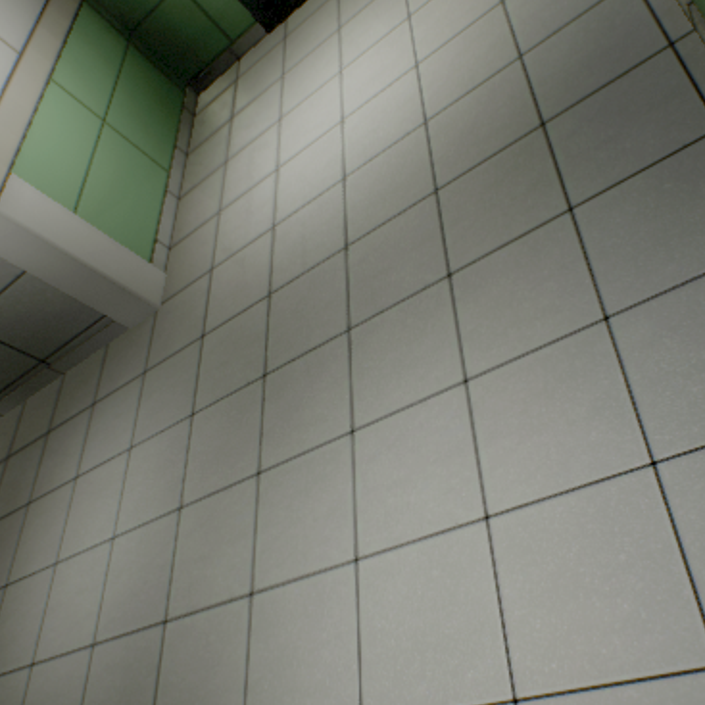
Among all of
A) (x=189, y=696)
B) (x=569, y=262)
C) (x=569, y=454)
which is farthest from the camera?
(x=189, y=696)

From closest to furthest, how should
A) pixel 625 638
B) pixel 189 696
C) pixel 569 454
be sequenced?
1. pixel 625 638
2. pixel 569 454
3. pixel 189 696

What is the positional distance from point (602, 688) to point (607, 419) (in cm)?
70

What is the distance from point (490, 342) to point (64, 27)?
3.84 metres

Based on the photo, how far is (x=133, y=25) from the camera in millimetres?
4990

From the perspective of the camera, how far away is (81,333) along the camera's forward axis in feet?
13.6

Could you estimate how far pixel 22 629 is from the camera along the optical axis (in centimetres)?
321

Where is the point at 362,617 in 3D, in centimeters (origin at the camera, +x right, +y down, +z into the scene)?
(3, 85, 188)

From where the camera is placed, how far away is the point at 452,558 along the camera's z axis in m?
1.78

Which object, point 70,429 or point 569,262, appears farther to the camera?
point 70,429

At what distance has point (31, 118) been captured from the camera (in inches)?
150

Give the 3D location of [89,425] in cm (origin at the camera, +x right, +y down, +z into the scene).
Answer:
(-156, 46, 383)

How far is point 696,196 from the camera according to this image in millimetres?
1834

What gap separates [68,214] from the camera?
372cm

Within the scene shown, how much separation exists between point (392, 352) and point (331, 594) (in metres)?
0.92

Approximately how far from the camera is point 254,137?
13.9ft

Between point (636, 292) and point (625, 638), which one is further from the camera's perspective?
point (636, 292)

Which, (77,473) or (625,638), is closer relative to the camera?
(625,638)

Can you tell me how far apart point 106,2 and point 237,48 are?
920mm

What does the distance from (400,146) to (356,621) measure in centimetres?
218

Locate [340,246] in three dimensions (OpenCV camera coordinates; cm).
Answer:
(-4, -48, 297)

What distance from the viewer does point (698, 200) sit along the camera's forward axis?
71.8 inches

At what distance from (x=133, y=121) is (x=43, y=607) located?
127 inches
